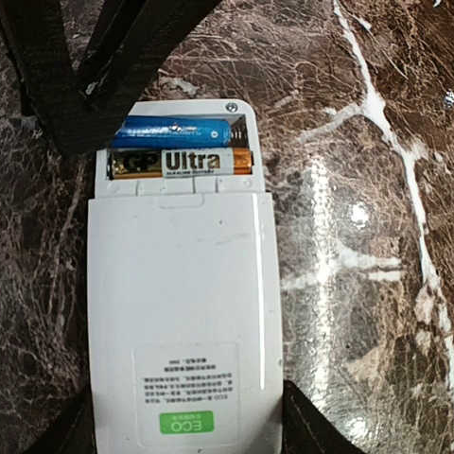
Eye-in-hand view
Q1. Quick one: in the hand's frame, is the blue battery near (167, 132) up or down from the tool line, and how far? Measure in centimetres. Tell me briefly.
A1. Roughly 7.4 centimetres up.

Q2. Quick check: fingertips to the blue battery near (167, 132), along the approach axis, how far? Measure in centimetres. Tell me briefly.
A2. Around 3.8 centimetres forward.

Q3. Estimate how far the blue battery near (167, 132) sits to the left or right of the gripper tips. Measure in centimetres. Tell me briefly.
A3. Best guess: 0.7 centimetres left.

Q4. Check whether the green sticker near (195, 421) sits less than 3 centimetres away from the jaw tips. True or false?
A4. true

